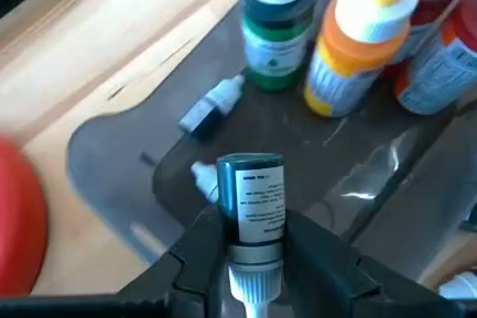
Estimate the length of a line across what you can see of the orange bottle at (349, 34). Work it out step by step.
Actual span ≈ 3.2 cm
Endpoints: (322, 26), (398, 49)
Apparent span = √((398 − 322)² + (49 − 26)²) = 79 px
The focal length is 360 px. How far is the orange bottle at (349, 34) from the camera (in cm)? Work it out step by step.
Depth = focal length × actual span ÷ apparent span = 360 × 3.2 ÷ 79 = 14.6 cm
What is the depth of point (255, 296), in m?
0.10
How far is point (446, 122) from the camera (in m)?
0.21
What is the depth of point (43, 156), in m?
0.23
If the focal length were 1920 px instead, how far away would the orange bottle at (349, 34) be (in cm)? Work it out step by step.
Depth = focal length × actual span ÷ apparent span = 1920 × 3.2 ÷ 79 = 77.8 cm
